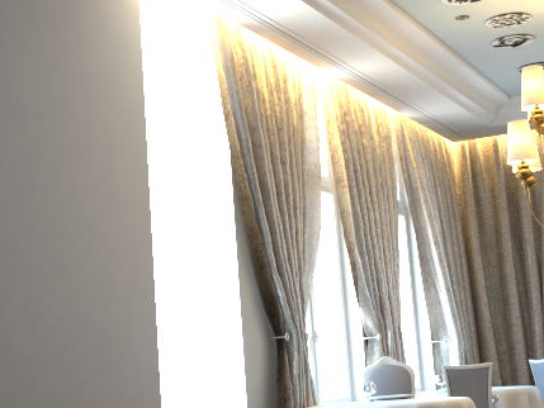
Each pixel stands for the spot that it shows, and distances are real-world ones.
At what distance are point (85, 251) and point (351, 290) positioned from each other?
5077mm

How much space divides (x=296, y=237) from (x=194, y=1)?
2.32 metres

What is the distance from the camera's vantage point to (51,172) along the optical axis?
7.10m

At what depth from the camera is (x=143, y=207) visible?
8095 millimetres

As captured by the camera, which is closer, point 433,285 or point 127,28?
point 127,28

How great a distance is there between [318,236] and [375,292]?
1.50 meters

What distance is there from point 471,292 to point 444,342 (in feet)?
4.89

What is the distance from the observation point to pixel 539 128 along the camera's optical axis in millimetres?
9685

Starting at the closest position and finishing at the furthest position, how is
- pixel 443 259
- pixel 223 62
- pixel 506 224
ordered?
1. pixel 223 62
2. pixel 443 259
3. pixel 506 224

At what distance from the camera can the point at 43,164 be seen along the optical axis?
704cm

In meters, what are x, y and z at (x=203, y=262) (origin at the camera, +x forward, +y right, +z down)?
(9.50, -0.58, 0.50)

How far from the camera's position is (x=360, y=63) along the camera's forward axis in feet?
36.1

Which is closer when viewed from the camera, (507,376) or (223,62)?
(223,62)

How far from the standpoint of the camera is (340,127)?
11.7 metres

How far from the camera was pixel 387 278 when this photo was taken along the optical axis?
39.7ft

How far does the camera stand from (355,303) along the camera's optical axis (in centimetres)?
1191

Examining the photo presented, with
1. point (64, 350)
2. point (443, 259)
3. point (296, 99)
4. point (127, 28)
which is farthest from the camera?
point (443, 259)

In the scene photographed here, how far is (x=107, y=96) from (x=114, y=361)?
1.84 meters

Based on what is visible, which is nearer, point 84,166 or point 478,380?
point 84,166

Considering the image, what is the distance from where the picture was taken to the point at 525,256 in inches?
580

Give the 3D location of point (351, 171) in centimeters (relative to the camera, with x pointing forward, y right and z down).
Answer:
(1172, 82, -34)

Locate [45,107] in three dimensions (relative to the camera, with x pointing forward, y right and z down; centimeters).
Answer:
(713, -145, -62)

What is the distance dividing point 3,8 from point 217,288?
3421 mm
